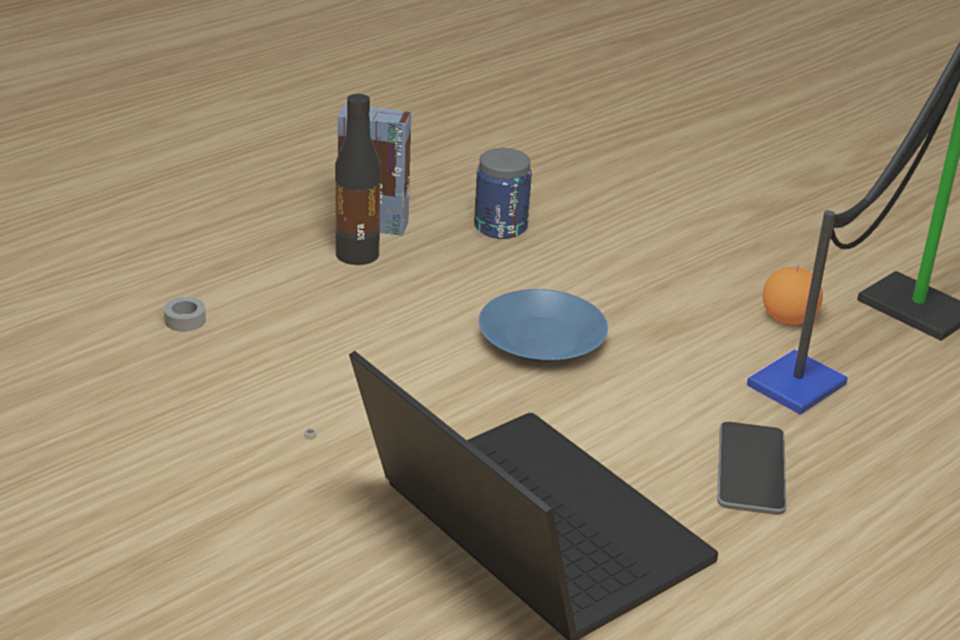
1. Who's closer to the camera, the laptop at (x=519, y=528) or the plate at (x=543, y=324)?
laptop
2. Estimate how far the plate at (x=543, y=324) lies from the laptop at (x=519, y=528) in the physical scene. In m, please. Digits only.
0.57
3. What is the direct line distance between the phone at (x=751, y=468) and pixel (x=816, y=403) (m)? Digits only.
0.17
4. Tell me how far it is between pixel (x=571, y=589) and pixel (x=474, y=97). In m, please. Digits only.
1.19
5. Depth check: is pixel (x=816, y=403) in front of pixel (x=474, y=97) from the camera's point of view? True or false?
true
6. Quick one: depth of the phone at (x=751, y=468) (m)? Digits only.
1.76
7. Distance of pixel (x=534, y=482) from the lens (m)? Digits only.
1.71
